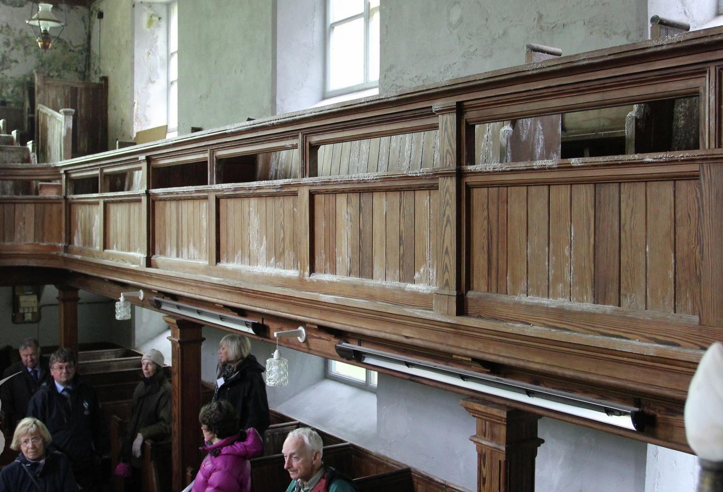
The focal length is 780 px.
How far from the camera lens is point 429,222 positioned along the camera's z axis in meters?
3.66

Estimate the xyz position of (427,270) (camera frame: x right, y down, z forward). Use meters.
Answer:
(0.31, 0.11, 3.71)

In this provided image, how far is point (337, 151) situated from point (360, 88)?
7.59ft

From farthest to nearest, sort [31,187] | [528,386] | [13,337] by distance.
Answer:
[13,337], [31,187], [528,386]

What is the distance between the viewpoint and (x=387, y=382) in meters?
7.06

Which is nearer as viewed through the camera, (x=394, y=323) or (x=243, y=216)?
(x=394, y=323)

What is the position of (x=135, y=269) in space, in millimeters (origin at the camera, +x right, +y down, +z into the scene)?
(-2002, 203, 6881)

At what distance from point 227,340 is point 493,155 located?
242cm

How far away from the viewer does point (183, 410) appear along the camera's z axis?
21.4 feet

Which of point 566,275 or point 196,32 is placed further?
point 196,32

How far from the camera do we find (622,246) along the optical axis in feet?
9.29

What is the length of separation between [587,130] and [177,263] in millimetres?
3439

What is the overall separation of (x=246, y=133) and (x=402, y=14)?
84.7 inches

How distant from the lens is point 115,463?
309 inches

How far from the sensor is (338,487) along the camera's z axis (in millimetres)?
4017

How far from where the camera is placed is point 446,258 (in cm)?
352

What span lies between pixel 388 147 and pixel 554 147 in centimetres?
155

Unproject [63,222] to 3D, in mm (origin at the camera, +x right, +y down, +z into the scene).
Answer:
(-3480, -272, 9061)

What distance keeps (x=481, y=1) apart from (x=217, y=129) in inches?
85.9

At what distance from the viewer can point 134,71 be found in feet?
41.9

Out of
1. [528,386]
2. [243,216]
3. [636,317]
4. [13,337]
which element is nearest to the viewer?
[636,317]

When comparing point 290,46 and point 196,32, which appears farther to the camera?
point 196,32

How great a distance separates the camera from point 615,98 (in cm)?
285
